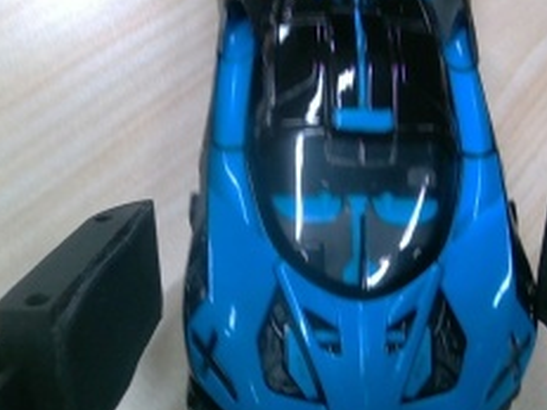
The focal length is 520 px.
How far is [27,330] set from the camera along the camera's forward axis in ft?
0.20

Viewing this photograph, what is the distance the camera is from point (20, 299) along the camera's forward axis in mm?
62

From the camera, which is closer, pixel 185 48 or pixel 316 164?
pixel 316 164

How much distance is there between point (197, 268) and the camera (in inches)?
3.56

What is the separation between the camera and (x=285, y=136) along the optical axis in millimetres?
101

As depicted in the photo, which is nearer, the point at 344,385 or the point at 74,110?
the point at 344,385

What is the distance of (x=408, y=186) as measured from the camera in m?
0.10

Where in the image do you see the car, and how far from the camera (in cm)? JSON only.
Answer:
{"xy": [354, 186], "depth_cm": 10.2}

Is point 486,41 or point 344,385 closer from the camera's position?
point 344,385

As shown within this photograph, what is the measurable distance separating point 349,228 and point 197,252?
0.03 m

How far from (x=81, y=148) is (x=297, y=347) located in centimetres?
7.9

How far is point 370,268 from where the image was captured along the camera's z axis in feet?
0.32

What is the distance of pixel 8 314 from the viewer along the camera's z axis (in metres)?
0.06

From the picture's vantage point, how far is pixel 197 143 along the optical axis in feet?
0.45

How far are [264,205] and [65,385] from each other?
0.05 meters

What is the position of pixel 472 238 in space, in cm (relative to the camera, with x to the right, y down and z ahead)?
(4.0, 0.7, 10.2)

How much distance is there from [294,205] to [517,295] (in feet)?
0.14

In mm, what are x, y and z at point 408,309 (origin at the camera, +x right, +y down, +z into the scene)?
(26, 20, 96)
